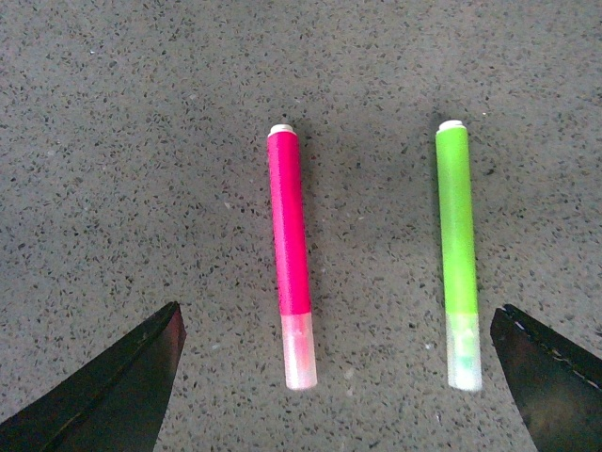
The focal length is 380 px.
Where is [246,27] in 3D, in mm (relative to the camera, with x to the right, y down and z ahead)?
(-31, -114, 209)

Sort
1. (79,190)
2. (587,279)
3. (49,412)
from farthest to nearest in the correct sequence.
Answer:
(79,190) → (587,279) → (49,412)

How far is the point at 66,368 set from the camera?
191mm

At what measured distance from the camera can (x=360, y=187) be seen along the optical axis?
0.631ft

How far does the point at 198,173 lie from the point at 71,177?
7.1 cm

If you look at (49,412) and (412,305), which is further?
(412,305)

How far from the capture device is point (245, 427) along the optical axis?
181 millimetres

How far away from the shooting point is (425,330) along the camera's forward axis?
181 millimetres

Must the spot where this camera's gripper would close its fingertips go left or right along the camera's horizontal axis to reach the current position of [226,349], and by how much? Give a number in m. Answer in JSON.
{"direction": "left", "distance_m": 0.045}

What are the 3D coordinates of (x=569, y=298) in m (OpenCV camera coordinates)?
(0.128, 0.033, 0.178)

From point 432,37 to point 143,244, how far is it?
190mm

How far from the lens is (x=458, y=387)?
0.172m

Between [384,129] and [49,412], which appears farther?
[384,129]

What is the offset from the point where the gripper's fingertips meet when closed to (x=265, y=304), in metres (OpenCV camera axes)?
(-0.026, 0.015, 0.087)

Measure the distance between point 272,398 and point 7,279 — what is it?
0.155 m

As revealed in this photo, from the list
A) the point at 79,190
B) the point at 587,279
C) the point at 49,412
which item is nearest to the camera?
the point at 49,412

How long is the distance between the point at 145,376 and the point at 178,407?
0.121m

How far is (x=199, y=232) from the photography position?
0.640 feet

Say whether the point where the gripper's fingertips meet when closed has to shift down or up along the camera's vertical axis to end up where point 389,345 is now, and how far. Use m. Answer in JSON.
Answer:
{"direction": "down", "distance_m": 0.033}

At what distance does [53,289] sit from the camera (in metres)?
0.196

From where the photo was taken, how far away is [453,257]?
0.175 meters

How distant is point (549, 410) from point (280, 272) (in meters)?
0.120

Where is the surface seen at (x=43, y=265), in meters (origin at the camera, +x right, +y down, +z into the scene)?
(-0.138, 0.018, 0.198)

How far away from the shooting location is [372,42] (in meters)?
0.203

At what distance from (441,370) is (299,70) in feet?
0.559

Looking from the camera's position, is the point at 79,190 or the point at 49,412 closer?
the point at 49,412

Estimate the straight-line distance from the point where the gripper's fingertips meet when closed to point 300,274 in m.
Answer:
0.079
